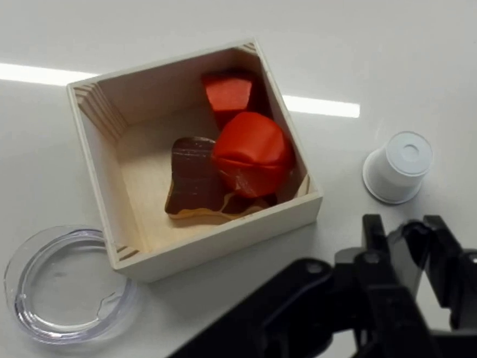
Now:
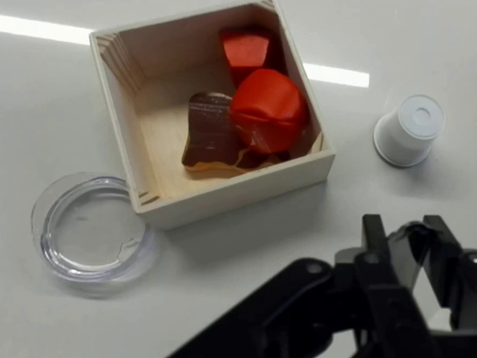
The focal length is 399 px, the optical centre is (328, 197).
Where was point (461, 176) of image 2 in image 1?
[454, 211]
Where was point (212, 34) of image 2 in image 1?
[195, 78]
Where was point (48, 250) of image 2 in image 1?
[22, 312]
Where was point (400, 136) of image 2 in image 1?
[388, 173]
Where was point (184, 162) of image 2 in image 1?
[167, 210]
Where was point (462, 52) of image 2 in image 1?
[447, 86]
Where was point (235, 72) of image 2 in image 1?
[219, 115]
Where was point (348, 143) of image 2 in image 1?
[337, 182]
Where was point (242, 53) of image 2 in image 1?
[225, 96]
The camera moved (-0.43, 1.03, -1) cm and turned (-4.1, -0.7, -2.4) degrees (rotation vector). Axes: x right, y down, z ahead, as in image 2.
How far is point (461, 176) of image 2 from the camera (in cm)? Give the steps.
Match in image 1: (454, 211)
Lens distortion: small
Without the rotation = (454, 211) rotated by (4.1, 0.7, 2.4) degrees = (459, 188)
Parallax in y = 188 - 176 = 12 px
Pixels from centre = 188 - 197 = -9 px
Depth = (focal length × move down - pixels from centre × move ahead) / parallax = (399 × 1.03 - (-9) × (-1)) / 12 = (410.97 - 9) / 12 = 401.97 / 12 = 33.5 cm
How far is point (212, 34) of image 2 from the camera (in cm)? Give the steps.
Match in image 1: (195, 78)
Lens distortion: small
Without the rotation = (195, 78) rotated by (4.1, 0.7, 2.4) degrees = (203, 41)
Parallax in x = 203 - 212 = -9 px, too small to triangulate
Depth ≈ 30.1 cm
